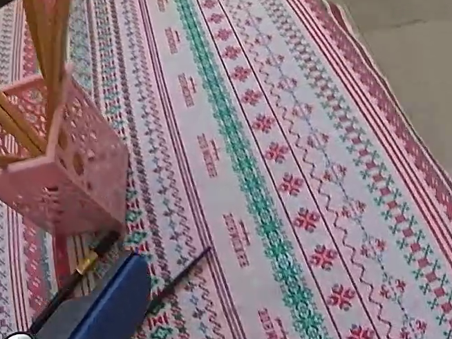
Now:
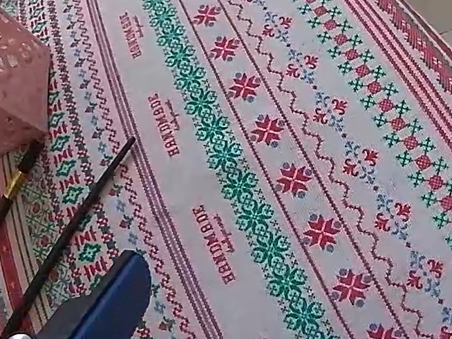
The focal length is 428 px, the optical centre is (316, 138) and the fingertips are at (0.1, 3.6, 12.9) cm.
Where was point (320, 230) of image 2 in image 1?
[358, 337]
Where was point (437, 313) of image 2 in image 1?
out of view
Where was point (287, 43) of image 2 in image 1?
[343, 188]
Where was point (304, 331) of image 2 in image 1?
out of view
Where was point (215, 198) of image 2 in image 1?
[277, 304]
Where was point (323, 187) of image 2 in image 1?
[363, 305]
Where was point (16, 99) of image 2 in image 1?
[104, 194]
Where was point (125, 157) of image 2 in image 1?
[201, 261]
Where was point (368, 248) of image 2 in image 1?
out of view
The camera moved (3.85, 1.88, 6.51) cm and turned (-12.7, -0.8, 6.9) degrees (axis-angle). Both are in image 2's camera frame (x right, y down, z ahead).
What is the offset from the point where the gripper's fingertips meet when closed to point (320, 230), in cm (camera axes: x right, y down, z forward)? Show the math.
Same point in image 1: (358, 337)
Lens distortion: too large to triangulate
Depth by eye ≈ 19.3 cm
Right of the camera = (x - centre x) × depth / focal length = (320 - 316) × 19.3 / 428 = 0.2 cm
Down from the camera = (y - centre y) × depth / focal length = (230 - 138) × 19.3 / 428 = 4.1 cm
Offset = (right, down, depth) - fingertips = (0.2, 4.1, 19.3) - (0.1, 3.6, 12.9) = (0.1, 0.5, 6.4) cm
Would closing now pinch that exact spot? no
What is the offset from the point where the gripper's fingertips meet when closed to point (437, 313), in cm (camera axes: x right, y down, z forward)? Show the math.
Same point in image 1: out of view, so can't triangulate
Depth by eye ≈ 17.3 cm
Right of the camera ≈ 5.4 cm
Down from the camera ≈ 7.8 cm
Offset = (right, down, depth) - fingertips = (5.4, 7.8, 17.3) - (0.1, 3.6, 12.9) = (5.3, 4.2, 4.4) cm
Would closing now pinch that exact spot? no
